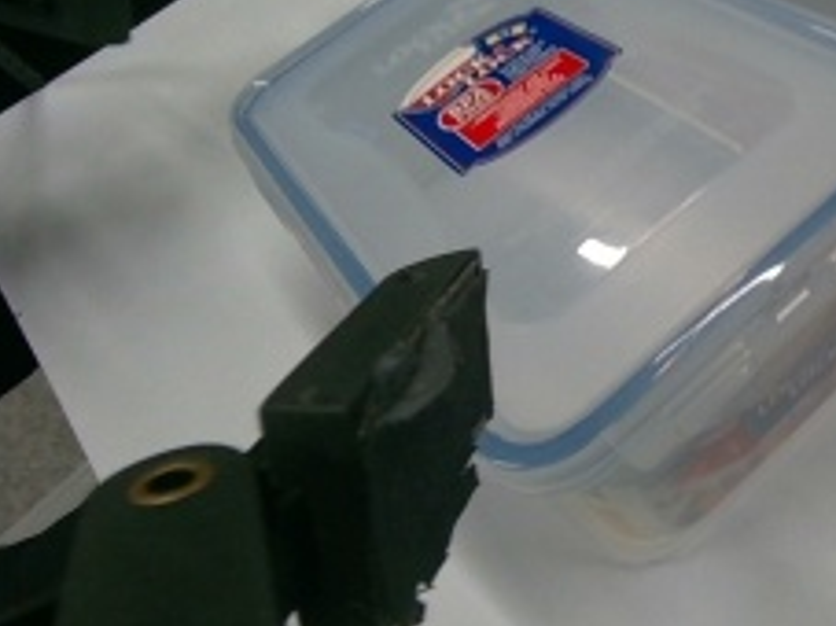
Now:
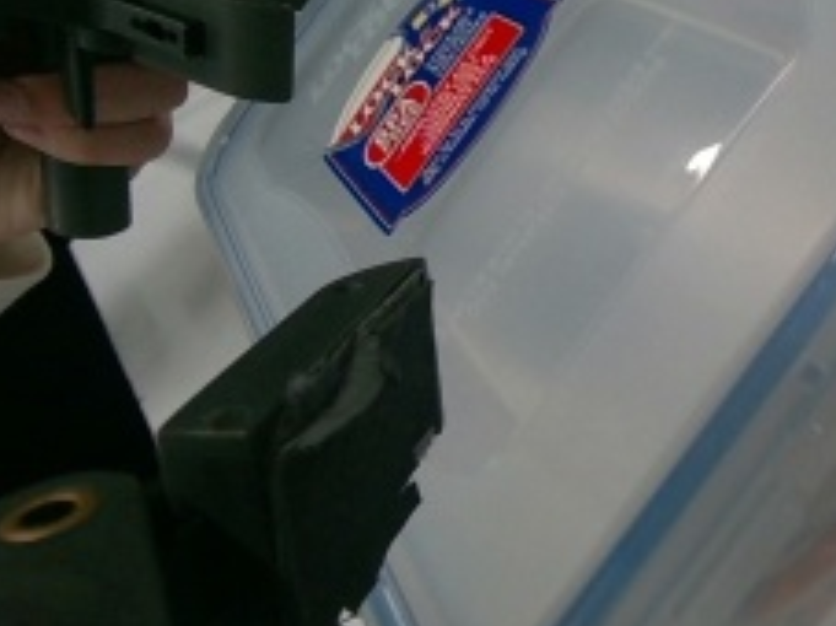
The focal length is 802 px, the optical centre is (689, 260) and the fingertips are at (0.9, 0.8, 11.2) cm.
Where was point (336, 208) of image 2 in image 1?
[404, 151]
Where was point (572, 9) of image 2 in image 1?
[627, 63]
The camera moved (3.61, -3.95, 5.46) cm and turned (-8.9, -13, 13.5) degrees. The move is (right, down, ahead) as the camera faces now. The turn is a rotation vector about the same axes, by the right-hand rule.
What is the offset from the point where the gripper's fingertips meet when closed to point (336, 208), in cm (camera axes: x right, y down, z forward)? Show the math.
Same point in image 1: (404, 151)
Lens distortion: small
Without the rotation = (404, 151) rotated by (8.9, 13, -13.5) degrees = (560, 79)
Shift in x = 560 - 336 = 224 px
Pixels from centre = 560 - 689 = -129 px
Depth = (focal length * move right - pixels from centre * move ahead) / shift = (802 * 3.61 - (-129) * 5.46) / 224 = (2895.22 - (-704.34)) / 224 = 3599.56 / 224 = 16.1 cm
Right of the camera = (x - centre x) * depth / focal length = (336 - 689) * 16.1 / 802 = -7.1 cm
Down from the camera = (y - centre y) * depth / focal length = (208 - 260) * 16.1 / 802 = -1.0 cm
Offset = (right, down, depth) - fingertips = (-7.1, -1.0, 16.1) - (0.9, 0.8, 11.2) = (-8.0, -1.8, 4.9) cm
Between the fingers? no
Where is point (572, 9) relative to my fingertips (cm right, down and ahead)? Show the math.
Same point in image 1: (627, 63)
Lens distortion: small
Without the rotation = (627, 63) rotated by (8.9, 13, -13.5) degrees = (748, -76)
Shift in x = 748 - 572 = 176 px
Pixels from centre = 748 - 689 = 59 px
Depth = (focal length * move right - pixels from centre * move ahead) / shift = (802 * 3.61 - 59 * 5.46) / 176 = (2895.22 - 322.14) / 176 = 2573.08 / 176 = 14.6 cm
Right of the camera = (x - centre x) * depth / focal length = (572 - 689) * 14.6 / 802 = -2.1 cm
Down from the camera = (y - centre y) * depth / focal length = (9 - 260) * 14.6 / 802 = -4.6 cm
Offset = (right, down, depth) - fingertips = (-2.1, -4.6, 14.6) - (0.9, 0.8, 11.2) = (-3.0, -5.4, 3.4) cm
Between the fingers? no
